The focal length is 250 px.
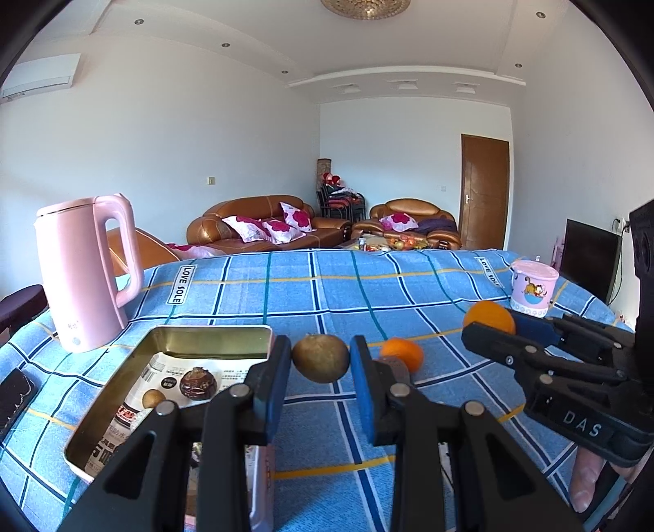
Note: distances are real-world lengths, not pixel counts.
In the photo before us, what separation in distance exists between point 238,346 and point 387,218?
3.449 meters

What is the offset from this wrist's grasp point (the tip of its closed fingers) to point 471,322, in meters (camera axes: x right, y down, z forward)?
(0.096, -0.008, 0.006)

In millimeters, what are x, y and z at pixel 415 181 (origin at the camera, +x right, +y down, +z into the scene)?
(1611, -1661, 3761)

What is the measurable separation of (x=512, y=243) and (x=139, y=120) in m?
5.214

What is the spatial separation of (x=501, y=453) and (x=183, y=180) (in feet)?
9.088

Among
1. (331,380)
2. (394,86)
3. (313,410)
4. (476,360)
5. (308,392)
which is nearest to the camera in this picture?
(331,380)

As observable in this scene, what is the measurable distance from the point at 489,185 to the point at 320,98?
334.8cm

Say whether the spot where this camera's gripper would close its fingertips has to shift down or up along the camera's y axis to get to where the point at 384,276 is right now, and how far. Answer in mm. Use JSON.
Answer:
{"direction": "up", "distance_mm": 41}

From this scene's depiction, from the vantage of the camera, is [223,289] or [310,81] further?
[310,81]

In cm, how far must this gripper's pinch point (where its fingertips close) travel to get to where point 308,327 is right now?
20.2

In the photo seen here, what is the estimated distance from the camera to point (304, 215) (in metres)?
3.267

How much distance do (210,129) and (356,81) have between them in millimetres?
2412

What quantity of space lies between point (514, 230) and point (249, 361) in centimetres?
445.6

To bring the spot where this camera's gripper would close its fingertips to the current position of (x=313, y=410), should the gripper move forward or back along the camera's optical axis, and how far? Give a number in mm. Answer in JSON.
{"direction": "forward", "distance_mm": 70}

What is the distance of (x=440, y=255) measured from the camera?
0.479 meters

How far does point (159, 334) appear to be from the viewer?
0.243m

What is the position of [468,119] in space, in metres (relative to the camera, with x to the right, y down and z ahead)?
(2.492, -2.686, 3.003)

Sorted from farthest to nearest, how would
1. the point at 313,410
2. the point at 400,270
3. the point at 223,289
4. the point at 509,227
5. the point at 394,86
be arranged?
the point at 509,227 → the point at 394,86 → the point at 400,270 → the point at 223,289 → the point at 313,410

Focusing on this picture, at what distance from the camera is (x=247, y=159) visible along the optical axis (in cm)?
285.4

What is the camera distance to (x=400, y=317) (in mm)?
350

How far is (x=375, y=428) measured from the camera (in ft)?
0.215

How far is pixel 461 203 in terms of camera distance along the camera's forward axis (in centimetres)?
355.3

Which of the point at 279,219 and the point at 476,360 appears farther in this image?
the point at 279,219

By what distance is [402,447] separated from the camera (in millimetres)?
55

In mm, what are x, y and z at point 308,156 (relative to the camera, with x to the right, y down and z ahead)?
(-201, -2168, 4009)

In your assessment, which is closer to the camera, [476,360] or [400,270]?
[476,360]

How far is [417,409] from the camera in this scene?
67 millimetres
